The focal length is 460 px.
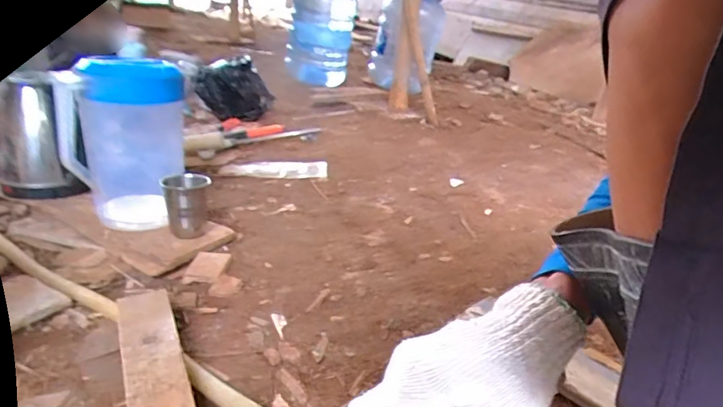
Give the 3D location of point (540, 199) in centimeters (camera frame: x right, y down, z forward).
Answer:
(39.2, -0.9, 101.1)

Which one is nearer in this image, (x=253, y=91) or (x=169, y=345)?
(x=169, y=345)

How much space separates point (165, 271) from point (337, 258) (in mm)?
259

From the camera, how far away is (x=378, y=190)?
39.03 inches

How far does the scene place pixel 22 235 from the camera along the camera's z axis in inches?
29.43

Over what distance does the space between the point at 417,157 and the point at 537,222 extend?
0.37 metres

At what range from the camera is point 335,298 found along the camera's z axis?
652 mm

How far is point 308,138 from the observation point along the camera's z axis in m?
1.32

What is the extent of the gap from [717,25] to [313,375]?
1.587 ft

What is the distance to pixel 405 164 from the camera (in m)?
1.14

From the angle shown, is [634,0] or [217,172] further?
[217,172]

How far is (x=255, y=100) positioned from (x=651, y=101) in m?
1.48

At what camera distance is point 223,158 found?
45.21 inches

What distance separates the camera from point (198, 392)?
470 millimetres

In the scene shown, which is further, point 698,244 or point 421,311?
point 421,311

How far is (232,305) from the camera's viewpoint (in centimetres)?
63.8

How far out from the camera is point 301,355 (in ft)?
1.78

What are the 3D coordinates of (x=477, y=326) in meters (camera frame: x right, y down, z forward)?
(0.077, 0.082, 0.308)

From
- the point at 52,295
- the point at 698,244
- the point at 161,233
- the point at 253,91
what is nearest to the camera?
the point at 698,244

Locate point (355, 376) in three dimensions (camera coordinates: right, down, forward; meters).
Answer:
(-0.007, 0.197, 0.527)

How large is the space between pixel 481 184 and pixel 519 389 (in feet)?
2.70

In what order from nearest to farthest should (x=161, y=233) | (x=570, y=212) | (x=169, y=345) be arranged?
(x=169, y=345) < (x=161, y=233) < (x=570, y=212)

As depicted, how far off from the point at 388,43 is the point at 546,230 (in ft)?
4.29
